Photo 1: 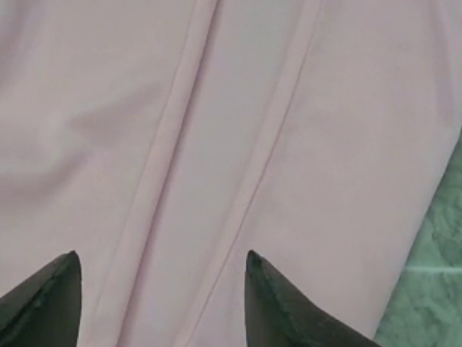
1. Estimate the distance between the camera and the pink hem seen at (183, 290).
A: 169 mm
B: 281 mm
B: 281 mm
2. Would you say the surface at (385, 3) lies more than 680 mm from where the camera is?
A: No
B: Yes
A: No
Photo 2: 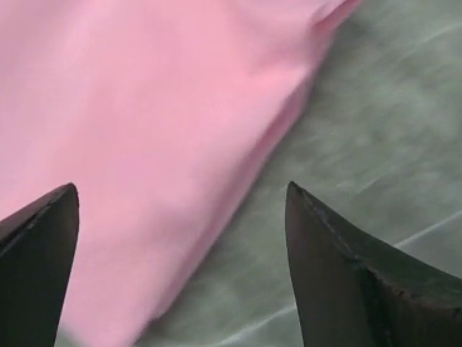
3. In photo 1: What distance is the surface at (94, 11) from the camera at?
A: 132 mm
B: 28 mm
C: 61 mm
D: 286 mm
D: 286 mm
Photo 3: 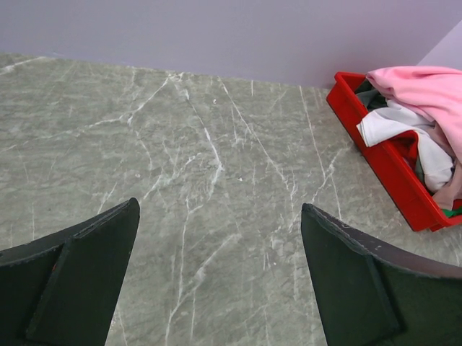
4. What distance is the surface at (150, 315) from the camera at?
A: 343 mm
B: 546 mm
A: 343 mm
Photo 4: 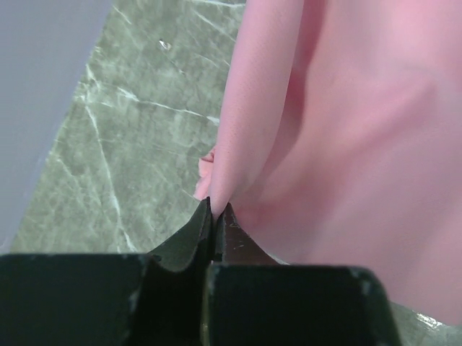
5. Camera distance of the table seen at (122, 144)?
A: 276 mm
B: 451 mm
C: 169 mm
A: 276 mm
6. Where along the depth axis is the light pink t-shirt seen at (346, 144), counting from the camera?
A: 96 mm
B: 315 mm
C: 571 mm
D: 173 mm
D: 173 mm
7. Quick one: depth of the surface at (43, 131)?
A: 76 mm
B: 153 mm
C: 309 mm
C: 309 mm
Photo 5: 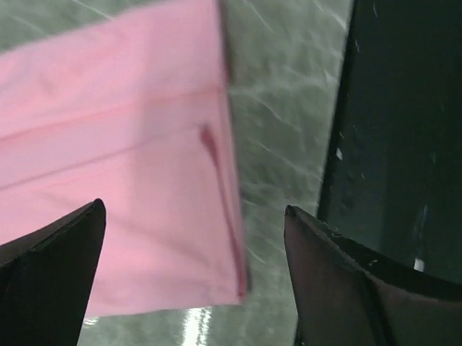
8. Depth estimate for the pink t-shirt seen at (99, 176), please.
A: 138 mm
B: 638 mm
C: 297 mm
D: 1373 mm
C: 297 mm
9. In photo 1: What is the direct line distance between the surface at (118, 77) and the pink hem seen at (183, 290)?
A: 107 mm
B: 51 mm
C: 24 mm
A: 107 mm
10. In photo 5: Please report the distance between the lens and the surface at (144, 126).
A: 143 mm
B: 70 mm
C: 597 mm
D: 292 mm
D: 292 mm
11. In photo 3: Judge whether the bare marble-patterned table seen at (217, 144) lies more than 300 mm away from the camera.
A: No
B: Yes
B: Yes
